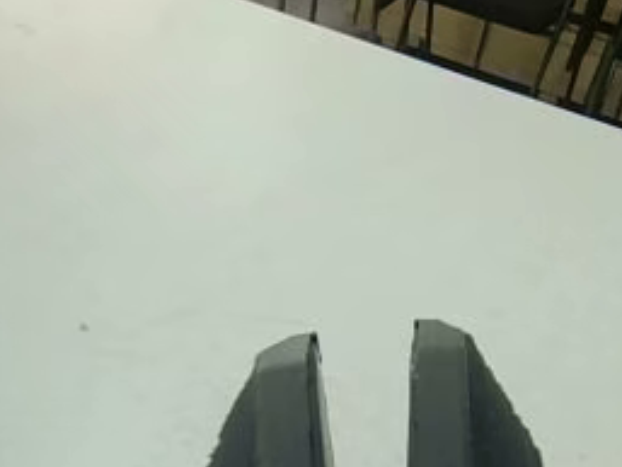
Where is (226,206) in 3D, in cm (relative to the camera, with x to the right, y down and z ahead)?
(-4.5, -1.3, 40.0)

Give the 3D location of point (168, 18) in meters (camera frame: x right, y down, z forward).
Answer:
(-0.116, -0.174, 0.658)

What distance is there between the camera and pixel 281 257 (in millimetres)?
363

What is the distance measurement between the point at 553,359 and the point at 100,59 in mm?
397

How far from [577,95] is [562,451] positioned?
8.038 ft

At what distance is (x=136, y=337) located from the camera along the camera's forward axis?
299 millimetres

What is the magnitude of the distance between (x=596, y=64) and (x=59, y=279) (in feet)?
7.98

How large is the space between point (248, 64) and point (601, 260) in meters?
0.32

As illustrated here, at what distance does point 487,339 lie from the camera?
32.0cm

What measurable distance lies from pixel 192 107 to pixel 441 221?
0.630 feet

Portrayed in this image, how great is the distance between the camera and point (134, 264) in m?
0.34

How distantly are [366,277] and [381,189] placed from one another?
0.10 m

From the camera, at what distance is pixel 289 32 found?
0.67 metres

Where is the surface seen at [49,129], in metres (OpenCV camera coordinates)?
(-0.149, -0.057, 0.452)

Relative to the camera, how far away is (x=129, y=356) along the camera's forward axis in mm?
287

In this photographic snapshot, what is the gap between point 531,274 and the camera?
371 millimetres

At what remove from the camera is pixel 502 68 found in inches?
102.54

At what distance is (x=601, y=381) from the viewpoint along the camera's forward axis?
11.87 inches
